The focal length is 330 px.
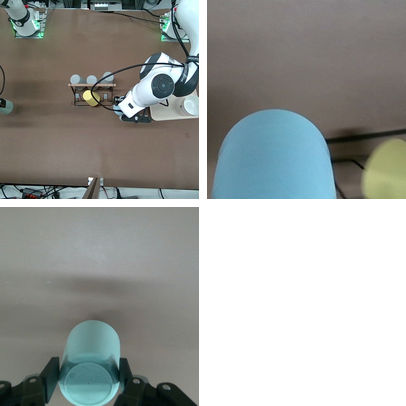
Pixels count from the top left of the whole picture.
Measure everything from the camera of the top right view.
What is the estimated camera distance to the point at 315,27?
1.241 feet

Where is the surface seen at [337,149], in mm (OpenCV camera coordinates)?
(39, 64, 425)

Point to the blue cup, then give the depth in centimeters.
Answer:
(271, 196), 12.5 centimeters

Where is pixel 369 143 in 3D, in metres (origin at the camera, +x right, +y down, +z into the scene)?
(0.082, 0.057, 0.436)

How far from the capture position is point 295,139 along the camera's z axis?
0.527 ft

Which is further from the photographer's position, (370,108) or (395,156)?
(370,108)

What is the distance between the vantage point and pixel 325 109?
407 mm

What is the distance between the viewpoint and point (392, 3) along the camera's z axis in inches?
15.60

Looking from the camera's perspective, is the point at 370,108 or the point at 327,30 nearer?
the point at 327,30

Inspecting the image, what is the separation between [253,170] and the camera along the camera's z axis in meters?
0.139

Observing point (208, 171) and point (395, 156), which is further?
point (208, 171)

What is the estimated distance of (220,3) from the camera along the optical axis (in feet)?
1.128

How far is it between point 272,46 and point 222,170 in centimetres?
23.8

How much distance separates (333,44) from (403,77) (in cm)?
10.5

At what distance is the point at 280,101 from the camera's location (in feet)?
1.277

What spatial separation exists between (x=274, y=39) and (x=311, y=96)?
81 mm

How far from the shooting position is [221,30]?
0.351 m

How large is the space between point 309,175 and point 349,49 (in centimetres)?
27.4
